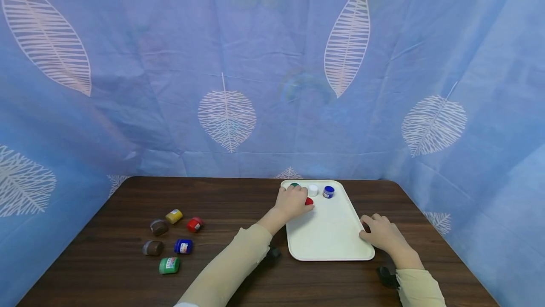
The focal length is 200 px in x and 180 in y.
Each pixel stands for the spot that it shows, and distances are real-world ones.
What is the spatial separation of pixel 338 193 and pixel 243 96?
465mm

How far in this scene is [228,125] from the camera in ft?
1.966

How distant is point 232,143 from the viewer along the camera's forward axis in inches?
25.36

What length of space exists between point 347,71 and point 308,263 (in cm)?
52.8

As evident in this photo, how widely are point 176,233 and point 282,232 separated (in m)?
0.293

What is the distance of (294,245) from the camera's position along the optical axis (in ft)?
1.721

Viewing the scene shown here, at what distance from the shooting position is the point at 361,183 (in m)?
0.743

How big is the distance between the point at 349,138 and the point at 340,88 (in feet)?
0.599

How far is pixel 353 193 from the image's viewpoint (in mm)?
695

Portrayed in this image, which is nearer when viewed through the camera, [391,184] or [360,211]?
[360,211]

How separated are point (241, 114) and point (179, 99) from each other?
170 mm

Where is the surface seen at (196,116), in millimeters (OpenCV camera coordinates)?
(-197, -117, 574)

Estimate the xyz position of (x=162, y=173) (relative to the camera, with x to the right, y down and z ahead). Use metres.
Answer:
(-0.385, 0.078, 0.748)

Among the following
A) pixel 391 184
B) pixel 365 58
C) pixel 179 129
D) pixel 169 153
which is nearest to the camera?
pixel 365 58

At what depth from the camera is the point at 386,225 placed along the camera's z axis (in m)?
0.509

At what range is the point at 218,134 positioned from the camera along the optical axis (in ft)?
2.025

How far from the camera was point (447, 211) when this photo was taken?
58.0cm

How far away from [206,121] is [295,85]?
0.895 feet

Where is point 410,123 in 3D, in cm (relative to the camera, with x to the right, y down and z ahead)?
(44.7, -10.6, 63.0)

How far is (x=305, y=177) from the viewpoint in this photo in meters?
0.750

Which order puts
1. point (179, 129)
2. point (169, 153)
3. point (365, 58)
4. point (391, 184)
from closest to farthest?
point (365, 58) → point (179, 129) → point (169, 153) → point (391, 184)

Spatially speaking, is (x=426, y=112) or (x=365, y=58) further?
(x=426, y=112)

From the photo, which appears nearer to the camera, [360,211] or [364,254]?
[364,254]
